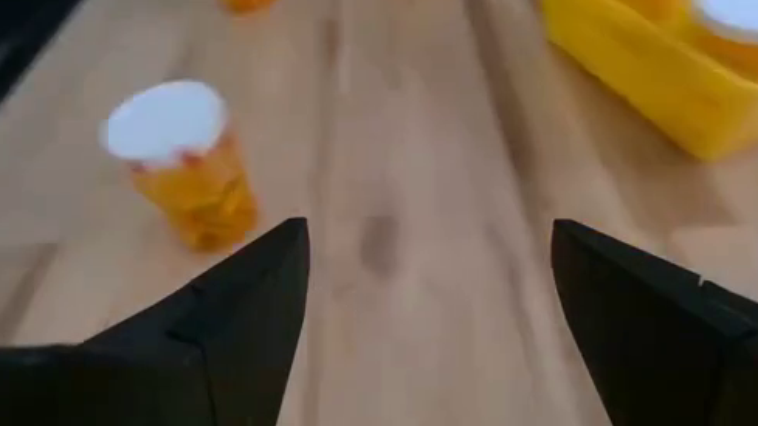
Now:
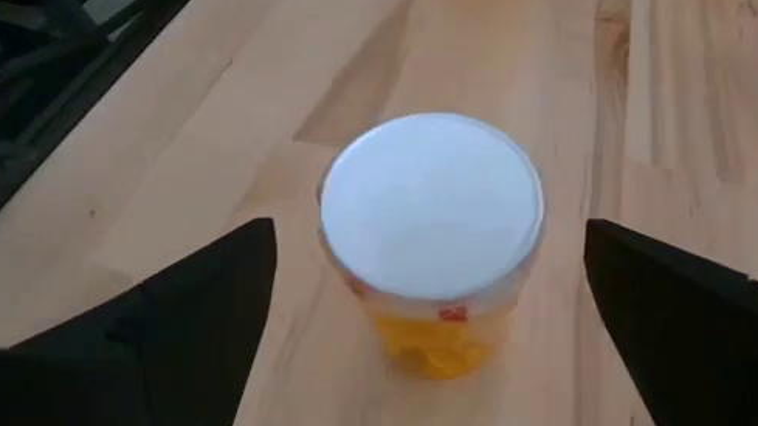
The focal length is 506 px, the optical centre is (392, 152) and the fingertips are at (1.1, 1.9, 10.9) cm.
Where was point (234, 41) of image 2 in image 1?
[66, 96]
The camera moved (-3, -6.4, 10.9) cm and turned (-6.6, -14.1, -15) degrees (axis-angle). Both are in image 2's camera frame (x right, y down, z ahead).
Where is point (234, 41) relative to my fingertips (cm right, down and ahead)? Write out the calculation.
Same point in image 1: (66, 96)
Lens distortion: small
With the camera's turn undone = (66, 96) rotated by (6.6, 14.1, 15) degrees = (243, -15)
Parallax in y = -15 - 41 = -56 px
Pixels from centre = -15 - 152 = -167 px
Depth = (focal length * move down - pixels from centre * move ahead) / parallax = (506 * (-6.4) - (-167) * 10.9) / (-56) = (-3238.4 - (-1820.3)) / (-56) = -1418.1 / (-56) = 25.3 cm
Right of the camera = (x - centre x) * depth / focal length = (234 - 392) * 25.3 / 506 = -7.9 cm
Down from the camera = (y - centre y) * depth / focal length = (41 - 152) * 25.3 / 506 = -5.6 cm
Offset = (right, down, depth) - fingertips = (-7.9, -5.6, 25.3) - (1.1, 1.9, 10.9) = (-9.0, -7.5, 14.4) cm
Between the fingers? no
